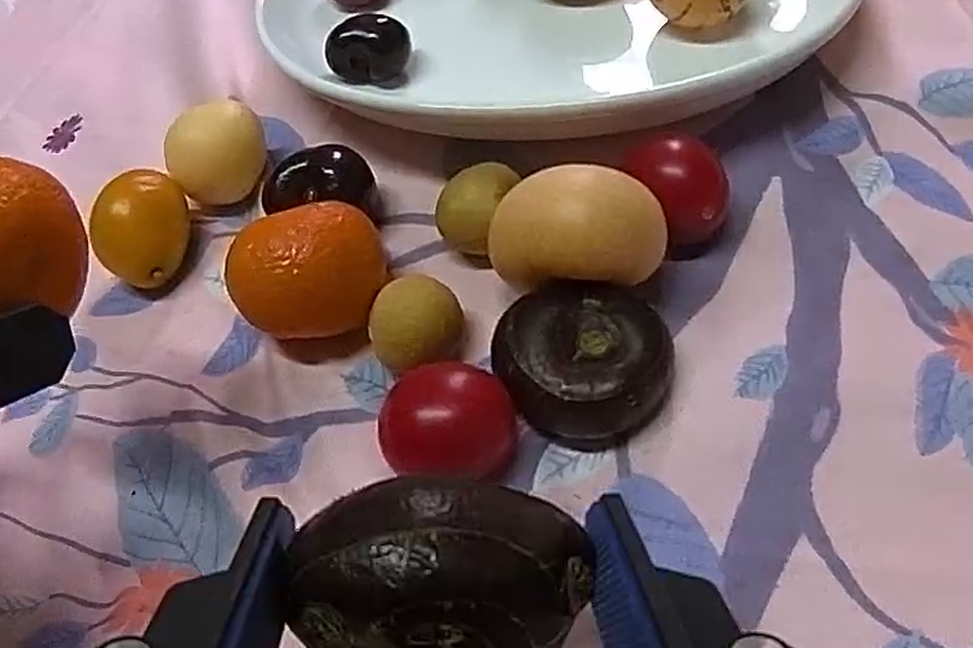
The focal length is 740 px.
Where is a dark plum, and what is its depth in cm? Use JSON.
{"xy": [324, 181], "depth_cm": 22.0}
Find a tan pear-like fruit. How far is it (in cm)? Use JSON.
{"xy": [576, 227], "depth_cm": 17.4}
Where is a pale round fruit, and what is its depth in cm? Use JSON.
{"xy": [213, 151], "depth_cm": 24.5}
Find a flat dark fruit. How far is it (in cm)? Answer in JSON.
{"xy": [582, 363], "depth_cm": 17.1}
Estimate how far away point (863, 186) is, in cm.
20.1
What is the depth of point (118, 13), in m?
0.404
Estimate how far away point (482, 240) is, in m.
0.208
